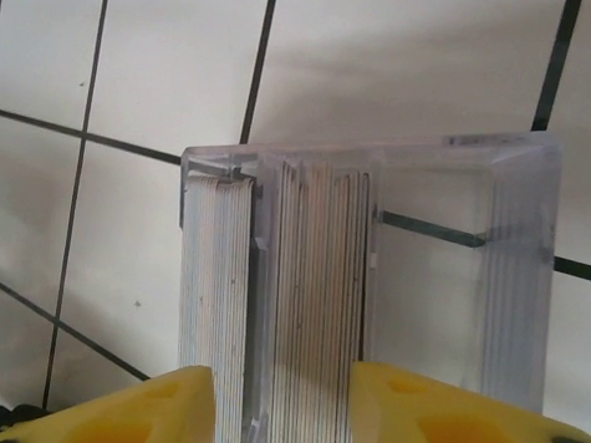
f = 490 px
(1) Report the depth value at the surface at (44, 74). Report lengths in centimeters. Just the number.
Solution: 25.7
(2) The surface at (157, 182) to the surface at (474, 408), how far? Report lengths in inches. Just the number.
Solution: 6.8
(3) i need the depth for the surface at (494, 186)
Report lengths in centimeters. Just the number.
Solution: 14.4
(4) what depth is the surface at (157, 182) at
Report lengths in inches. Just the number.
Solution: 8.4
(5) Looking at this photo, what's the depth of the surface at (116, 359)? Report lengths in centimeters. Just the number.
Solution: 23.2
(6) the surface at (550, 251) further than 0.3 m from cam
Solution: no
